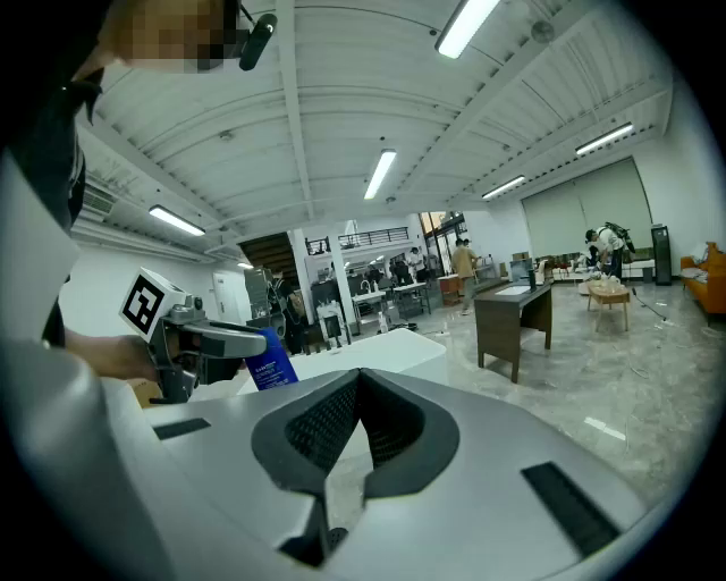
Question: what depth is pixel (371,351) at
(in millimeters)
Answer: 1400 millimeters

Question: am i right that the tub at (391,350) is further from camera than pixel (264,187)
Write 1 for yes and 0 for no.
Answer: 0

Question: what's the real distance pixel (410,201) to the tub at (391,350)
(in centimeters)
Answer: 414.1 centimeters

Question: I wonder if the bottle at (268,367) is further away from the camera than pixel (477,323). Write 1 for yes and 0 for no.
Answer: 0

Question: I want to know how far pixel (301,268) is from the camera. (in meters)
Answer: 4.136 meters

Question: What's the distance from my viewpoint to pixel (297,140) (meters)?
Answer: 1.400 meters

